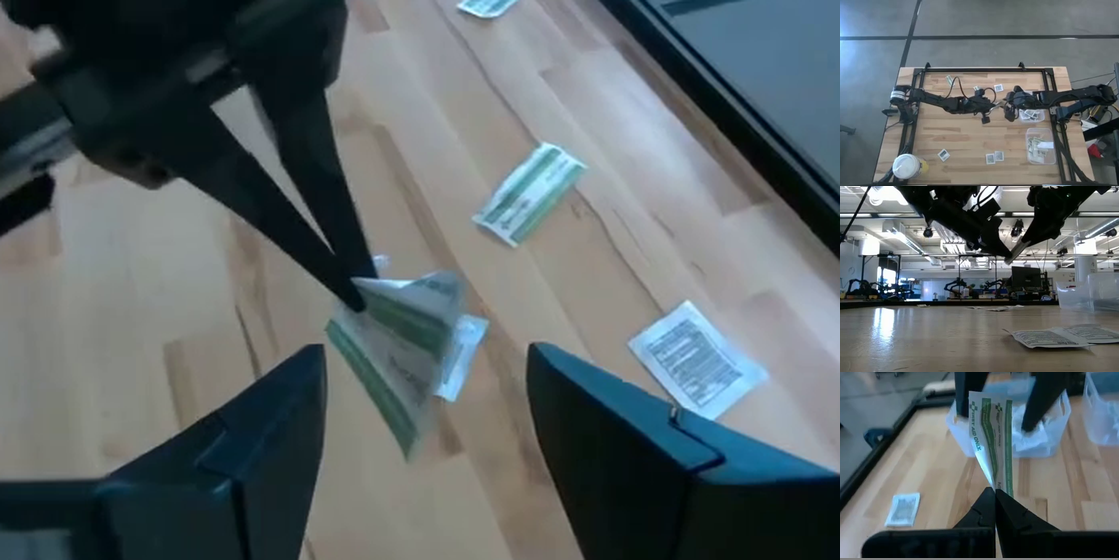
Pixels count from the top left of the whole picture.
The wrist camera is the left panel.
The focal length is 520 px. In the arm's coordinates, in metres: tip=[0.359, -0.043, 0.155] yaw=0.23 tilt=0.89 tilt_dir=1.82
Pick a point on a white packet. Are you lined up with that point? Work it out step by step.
White packet: pixel (696, 356)
Spot straight below the gripper: (439, 373)
Error right in the picture ≈ 0.159 m
Error up in the picture ≈ 0.072 m
Picture right, in the arm's axes = (cos(yaw), sin(yaw)) = (cos(0.23), sin(0.23)) = (0.974, 0.228)
Picture up, in the arm's axes = (-sin(yaw), cos(yaw)) = (-0.228, 0.974)
Move = error right × picture right + error up × picture up = 0.159 × (0.974, 0.228) + 0.072 × (-0.228, 0.974) = (0.138, 0.106) m
Goal = tip + move = (0.359, -0.043) + (0.138, 0.106) = (0.497, 0.063) m
Length of the move = √(0.138² + 0.106²) = 0.174 m
Lined up (within 0.02 m)? 0.174 ≥ 0.02, so no
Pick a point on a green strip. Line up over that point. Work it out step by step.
Green strip: pixel (530, 194)
Spot straight below the gripper: (439, 373)
Error right in the picture ≈ 0.078 m
Error up in the picture ≈ 0.182 m
Picture right, in the arm's axes = (cos(yaw), sin(yaw)) = (cos(0.23), sin(0.23)) = (0.974, 0.228)
Picture up, in the arm's axes = (-sin(yaw), cos(yaw)) = (-0.228, 0.974)
Move = error right × picture right + error up × picture up = 0.078 × (0.974, 0.228) + 0.182 × (-0.228, 0.974) = (0.034, 0.195) m
Goal = tip + move = (0.359, -0.043) + (0.034, 0.195) = (0.393, 0.152) m
Length of the move = √(0.034² + 0.195²) = 0.198 m
Lined up to begin with (within 0.02 m)? 0.198 ≥ 0.02, so no
